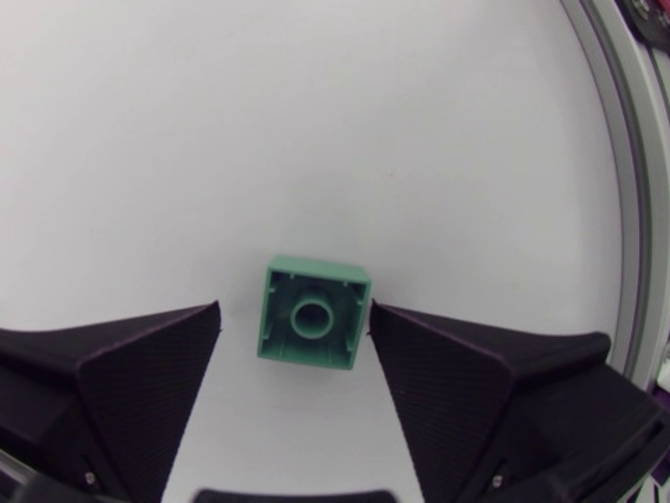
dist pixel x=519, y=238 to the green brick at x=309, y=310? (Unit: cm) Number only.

9.4

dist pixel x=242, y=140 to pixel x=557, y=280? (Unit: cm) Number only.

15.4

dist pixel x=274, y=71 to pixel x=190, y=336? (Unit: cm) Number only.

9.7

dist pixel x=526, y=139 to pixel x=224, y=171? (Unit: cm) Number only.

12.8

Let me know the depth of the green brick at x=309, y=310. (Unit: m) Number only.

0.105

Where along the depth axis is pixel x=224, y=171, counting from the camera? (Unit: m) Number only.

0.109

